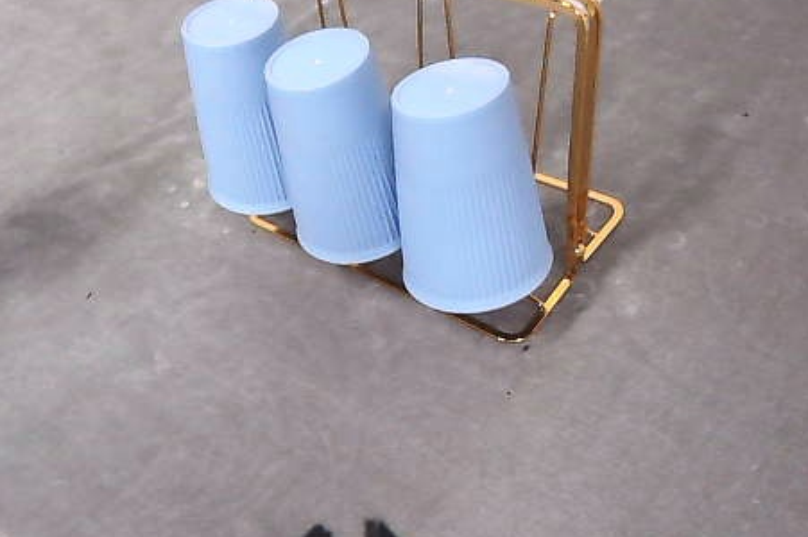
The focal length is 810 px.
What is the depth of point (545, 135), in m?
0.569
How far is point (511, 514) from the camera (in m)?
0.401
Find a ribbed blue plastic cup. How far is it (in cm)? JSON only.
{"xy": [475, 238], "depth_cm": 39.5}
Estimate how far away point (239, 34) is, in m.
0.441
